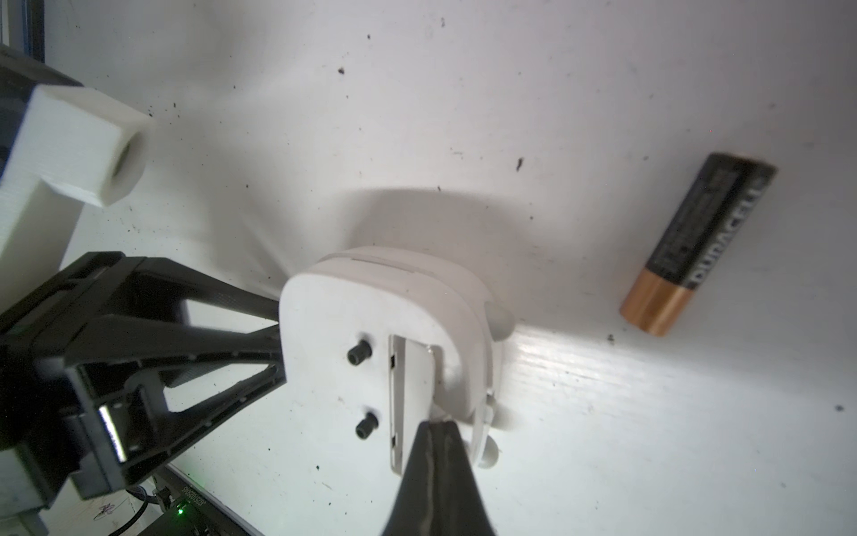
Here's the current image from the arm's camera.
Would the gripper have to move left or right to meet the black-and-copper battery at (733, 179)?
Right.

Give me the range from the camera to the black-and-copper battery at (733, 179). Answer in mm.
About 72 mm.

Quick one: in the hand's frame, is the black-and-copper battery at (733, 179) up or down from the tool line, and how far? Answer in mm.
Up 73 mm.

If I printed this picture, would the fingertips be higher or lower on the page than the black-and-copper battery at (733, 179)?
Lower.

